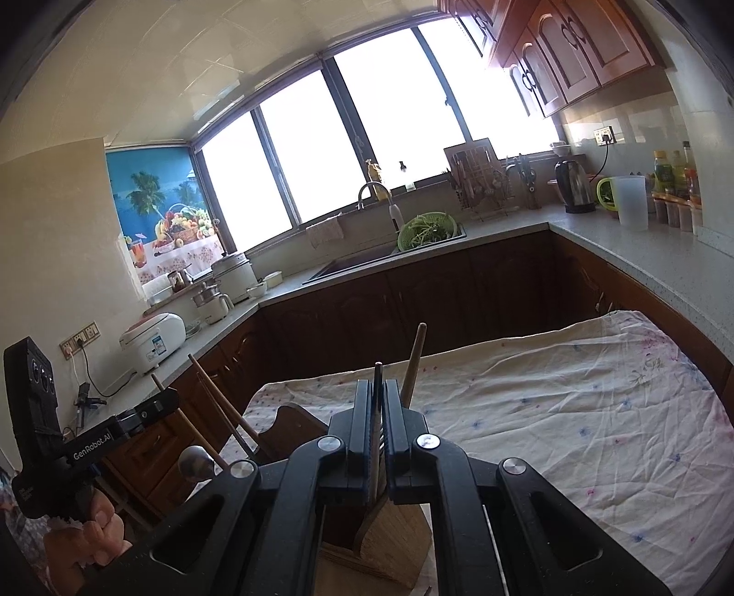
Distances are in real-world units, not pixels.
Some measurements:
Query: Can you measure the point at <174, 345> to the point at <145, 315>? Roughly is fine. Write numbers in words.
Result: forty centimetres
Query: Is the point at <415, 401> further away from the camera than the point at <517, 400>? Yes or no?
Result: yes
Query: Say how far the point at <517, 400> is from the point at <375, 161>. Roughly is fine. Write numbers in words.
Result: one hundred seventy centimetres
